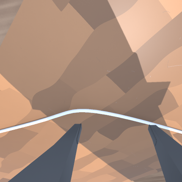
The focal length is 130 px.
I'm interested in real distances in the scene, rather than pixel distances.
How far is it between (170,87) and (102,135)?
0.356 ft

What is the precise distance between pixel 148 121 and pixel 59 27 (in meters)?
0.143

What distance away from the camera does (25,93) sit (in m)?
0.133

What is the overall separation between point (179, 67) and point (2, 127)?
0.694 feet

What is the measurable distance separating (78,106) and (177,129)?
0.452 feet

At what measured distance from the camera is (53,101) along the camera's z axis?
13.9 centimetres

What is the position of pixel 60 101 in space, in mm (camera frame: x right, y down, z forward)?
(-32, 11, 138)

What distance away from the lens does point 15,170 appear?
0.254 m

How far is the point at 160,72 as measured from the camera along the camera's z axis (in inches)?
4.38

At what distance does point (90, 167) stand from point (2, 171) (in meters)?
0.171

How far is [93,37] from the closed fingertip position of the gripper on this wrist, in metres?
0.091

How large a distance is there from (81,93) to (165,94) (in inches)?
3.48

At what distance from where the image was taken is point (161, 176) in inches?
11.06

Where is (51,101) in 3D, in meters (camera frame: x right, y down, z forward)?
(-0.042, 0.012, 0.139)

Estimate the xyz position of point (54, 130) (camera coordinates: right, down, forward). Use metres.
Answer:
(-0.048, 0.053, 0.172)

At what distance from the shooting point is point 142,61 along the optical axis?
0.106 m

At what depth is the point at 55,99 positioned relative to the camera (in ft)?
0.449

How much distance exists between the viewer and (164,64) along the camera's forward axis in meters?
0.106

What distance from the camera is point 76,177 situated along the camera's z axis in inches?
11.01
